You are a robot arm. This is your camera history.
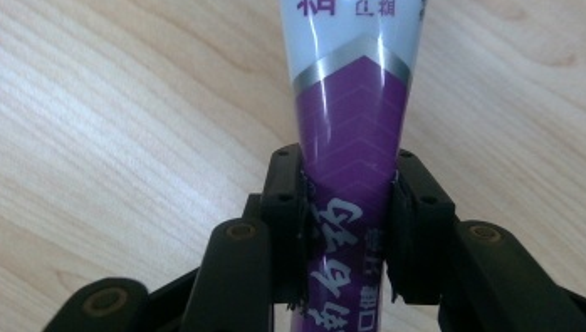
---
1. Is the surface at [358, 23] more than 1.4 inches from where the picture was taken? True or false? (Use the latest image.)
True.
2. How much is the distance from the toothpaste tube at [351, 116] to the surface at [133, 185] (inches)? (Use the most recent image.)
Somewhere around 5.0 inches.
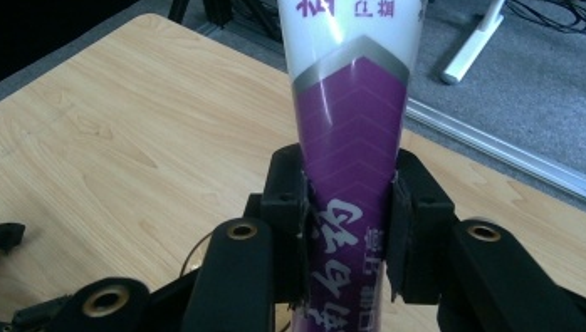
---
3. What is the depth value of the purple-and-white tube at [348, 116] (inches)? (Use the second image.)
About 3.1 inches.
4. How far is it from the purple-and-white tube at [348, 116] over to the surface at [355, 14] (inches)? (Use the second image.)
roughly 0.8 inches
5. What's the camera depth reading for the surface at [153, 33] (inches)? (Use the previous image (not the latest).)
Roughly 6.2 inches from the viewpoint.
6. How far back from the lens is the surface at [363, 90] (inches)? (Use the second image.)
Looks like 3.1 inches.
